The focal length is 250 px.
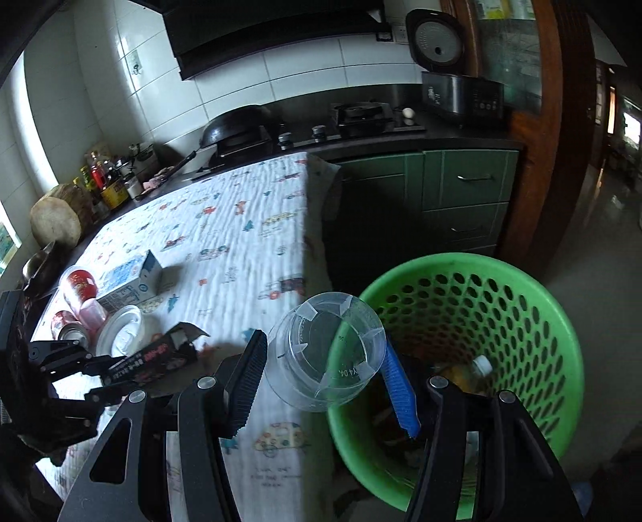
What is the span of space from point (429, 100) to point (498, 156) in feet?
1.072

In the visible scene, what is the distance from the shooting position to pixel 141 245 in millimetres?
415

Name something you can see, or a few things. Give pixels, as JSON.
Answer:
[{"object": "clear cup", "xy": [327, 355]}, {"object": "basket", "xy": [562, 341]}]

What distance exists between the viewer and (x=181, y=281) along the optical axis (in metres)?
0.301

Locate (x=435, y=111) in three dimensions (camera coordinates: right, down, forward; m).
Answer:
(0.420, -0.590, 0.688)

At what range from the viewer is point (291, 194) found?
40.1cm

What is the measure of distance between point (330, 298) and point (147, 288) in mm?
293

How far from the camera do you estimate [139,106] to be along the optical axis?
0.761m

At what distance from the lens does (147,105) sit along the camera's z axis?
2.532 ft

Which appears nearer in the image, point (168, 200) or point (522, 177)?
point (168, 200)

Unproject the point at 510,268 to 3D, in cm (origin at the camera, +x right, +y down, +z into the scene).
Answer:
(22.1, -0.6, 22.5)

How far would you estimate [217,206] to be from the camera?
0.436 meters

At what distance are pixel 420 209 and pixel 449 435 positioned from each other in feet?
2.563

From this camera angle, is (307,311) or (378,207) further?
(378,207)

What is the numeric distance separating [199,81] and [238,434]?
1.256 meters

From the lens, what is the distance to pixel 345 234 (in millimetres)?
789

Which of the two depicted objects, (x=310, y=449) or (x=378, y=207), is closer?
(x=310, y=449)

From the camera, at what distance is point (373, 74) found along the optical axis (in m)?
0.810
